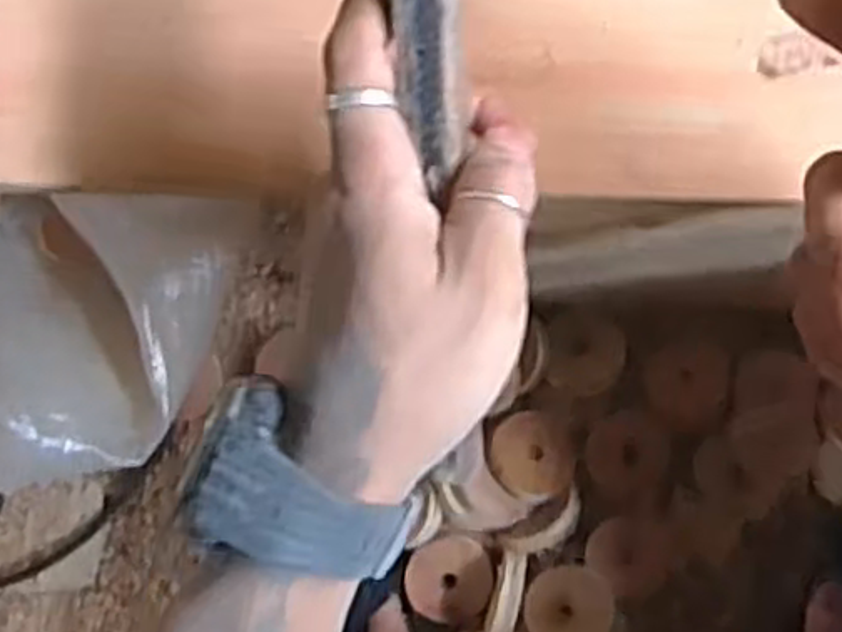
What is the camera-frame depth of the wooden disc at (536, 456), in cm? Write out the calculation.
Edges: (530, 410), (531, 503)
Physical size parallel to the image plane ≈ 5.3 cm
Apparent size = √((531 - 530)² + (503 - 410)²) = 93 px
Focal length ≈ 1140 px
Distance from the camera = focal length · physical size / apparent size = 1140 · 5.3 / 93 = 65.0 cm
